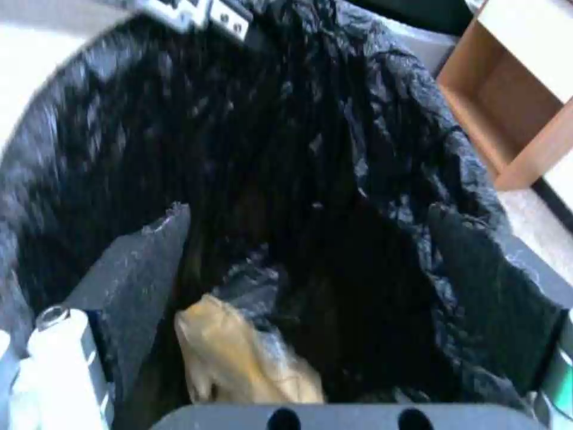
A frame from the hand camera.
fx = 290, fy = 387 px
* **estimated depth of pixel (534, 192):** 1156 millimetres
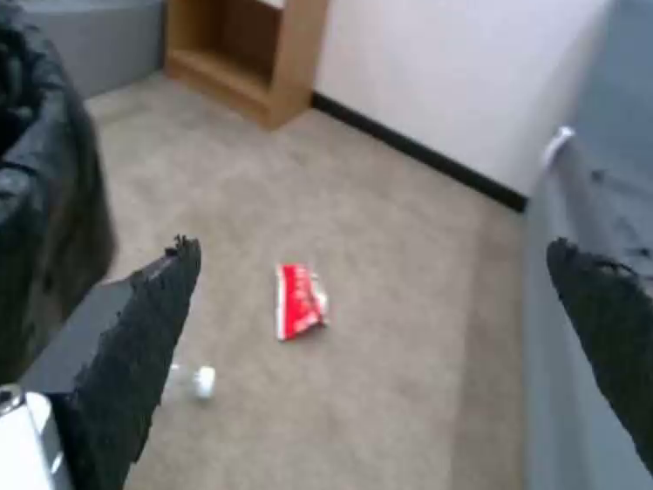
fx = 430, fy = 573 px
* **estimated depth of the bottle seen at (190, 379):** 621 millimetres
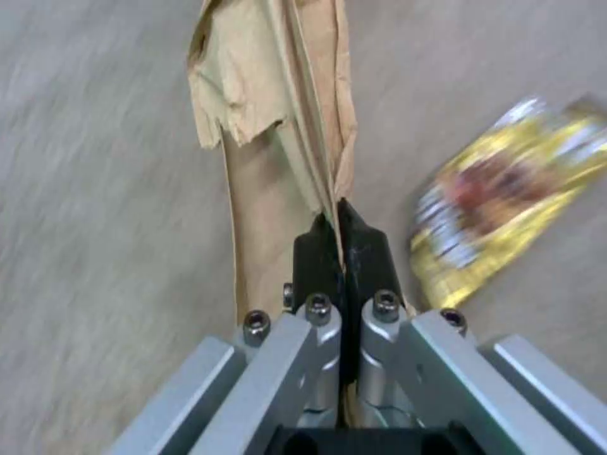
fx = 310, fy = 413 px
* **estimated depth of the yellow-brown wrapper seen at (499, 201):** 244 millimetres
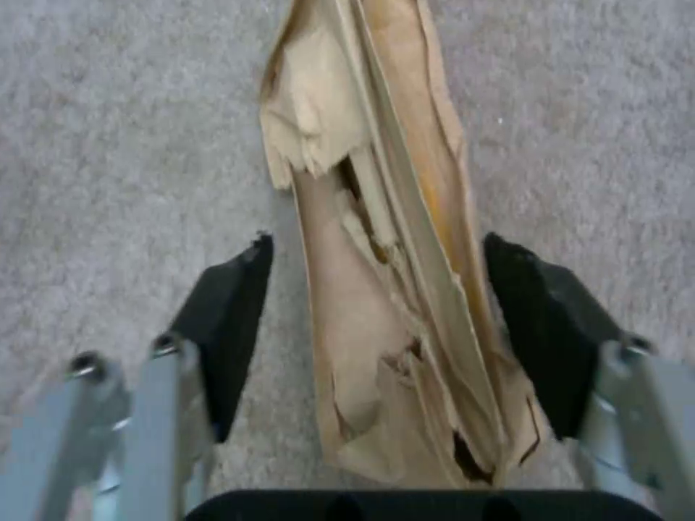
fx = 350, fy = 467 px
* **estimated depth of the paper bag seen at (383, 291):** 138 millimetres
